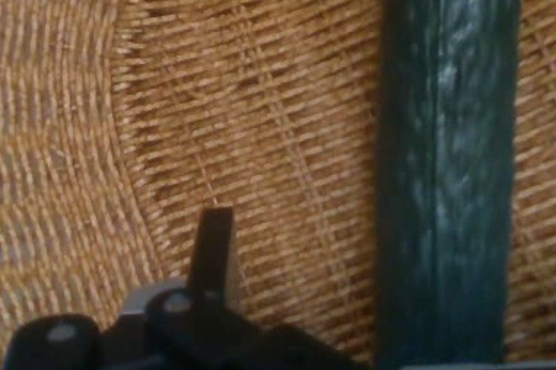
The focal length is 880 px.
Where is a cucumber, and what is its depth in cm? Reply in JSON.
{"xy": [450, 64], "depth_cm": 23.4}
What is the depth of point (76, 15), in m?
0.31
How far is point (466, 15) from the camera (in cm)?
23.4
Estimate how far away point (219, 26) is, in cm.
30.1
